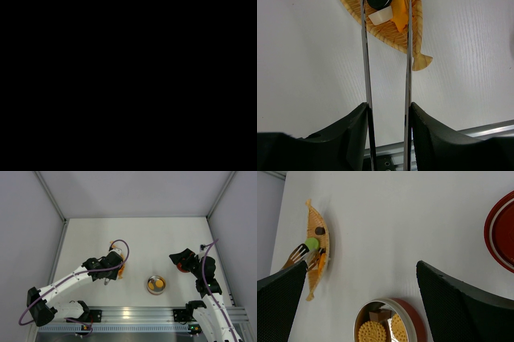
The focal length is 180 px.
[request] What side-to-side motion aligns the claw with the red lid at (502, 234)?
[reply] right by 18.5 cm
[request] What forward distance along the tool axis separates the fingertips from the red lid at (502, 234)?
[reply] 7.6 cm
